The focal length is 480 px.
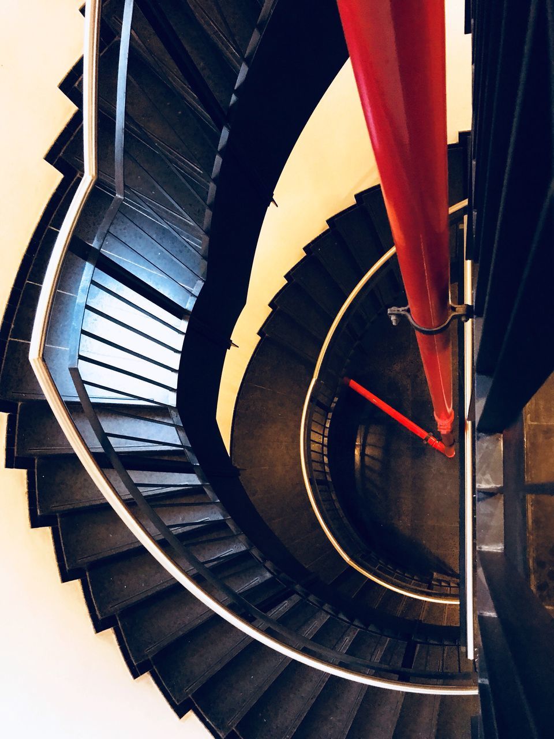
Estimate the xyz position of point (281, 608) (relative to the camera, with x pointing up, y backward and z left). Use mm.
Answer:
(-2703, -5484, -56)

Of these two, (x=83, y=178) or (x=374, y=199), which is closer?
(x=83, y=178)

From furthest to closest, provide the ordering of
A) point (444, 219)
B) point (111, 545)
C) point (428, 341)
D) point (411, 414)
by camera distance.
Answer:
point (411, 414) → point (111, 545) → point (428, 341) → point (444, 219)

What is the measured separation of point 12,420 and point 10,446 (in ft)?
0.83

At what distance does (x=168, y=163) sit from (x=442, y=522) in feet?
24.8

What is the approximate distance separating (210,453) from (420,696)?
3.60m

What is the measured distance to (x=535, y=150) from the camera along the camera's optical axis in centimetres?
149

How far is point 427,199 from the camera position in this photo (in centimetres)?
201

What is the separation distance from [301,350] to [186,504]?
3.94 m

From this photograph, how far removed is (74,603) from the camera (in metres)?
4.86

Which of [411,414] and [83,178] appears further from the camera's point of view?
[411,414]

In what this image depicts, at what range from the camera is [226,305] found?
4.45 metres

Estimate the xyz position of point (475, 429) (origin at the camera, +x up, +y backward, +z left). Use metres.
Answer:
(-0.48, -3.90, -1.60)

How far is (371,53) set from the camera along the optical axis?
139 cm

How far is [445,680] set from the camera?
4.28 metres

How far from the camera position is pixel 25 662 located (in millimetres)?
4582

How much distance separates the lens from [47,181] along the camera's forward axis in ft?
16.5

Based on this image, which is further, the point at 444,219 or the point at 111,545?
the point at 111,545

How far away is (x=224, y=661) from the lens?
16.8 feet

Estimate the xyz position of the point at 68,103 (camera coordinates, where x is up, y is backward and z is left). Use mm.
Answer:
(2702, -4922, 2115)

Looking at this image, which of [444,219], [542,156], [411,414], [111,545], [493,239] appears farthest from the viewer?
[411,414]

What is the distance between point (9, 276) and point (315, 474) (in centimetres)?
551

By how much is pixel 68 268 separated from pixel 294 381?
13.4 feet
